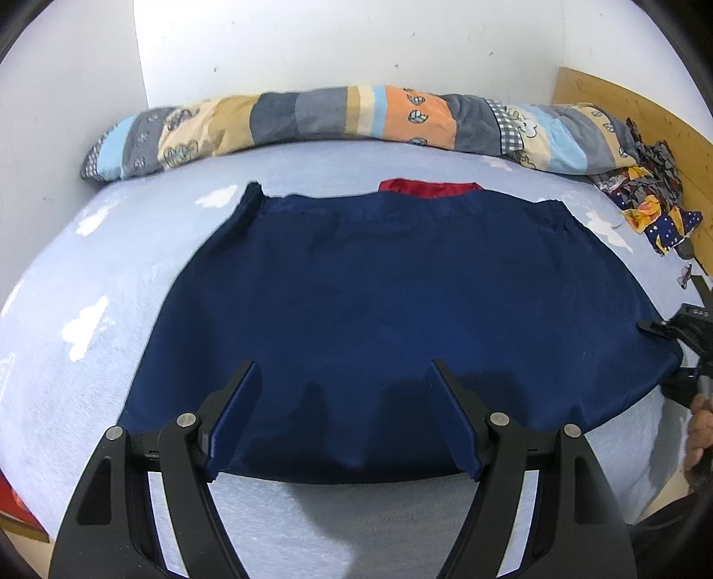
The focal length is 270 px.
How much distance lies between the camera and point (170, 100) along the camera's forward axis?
2.532 ft

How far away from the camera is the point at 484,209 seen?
0.286 meters

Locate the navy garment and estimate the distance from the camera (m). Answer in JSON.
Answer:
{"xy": [401, 312], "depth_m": 0.199}

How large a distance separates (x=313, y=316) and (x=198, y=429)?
0.141 metres

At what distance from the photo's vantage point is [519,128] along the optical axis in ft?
1.573

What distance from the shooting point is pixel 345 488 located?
13.2 cm

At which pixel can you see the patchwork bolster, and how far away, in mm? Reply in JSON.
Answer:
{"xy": [312, 118], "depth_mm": 511}

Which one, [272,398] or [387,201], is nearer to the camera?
[272,398]

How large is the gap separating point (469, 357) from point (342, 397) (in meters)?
0.088

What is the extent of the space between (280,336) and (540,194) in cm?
52.9

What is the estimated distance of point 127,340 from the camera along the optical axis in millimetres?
209

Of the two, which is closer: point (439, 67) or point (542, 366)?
point (542, 366)

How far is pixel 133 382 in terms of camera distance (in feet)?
0.510

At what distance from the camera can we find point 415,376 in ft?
0.538

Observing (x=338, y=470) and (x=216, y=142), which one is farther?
(x=216, y=142)

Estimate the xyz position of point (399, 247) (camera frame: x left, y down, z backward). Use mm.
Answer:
(-52, -42, -251)

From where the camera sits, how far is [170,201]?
418 mm

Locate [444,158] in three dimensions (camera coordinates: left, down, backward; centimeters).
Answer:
(-21.3, -28.3, -50.4)

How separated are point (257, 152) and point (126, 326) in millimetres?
485

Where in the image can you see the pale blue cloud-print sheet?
[89,285]
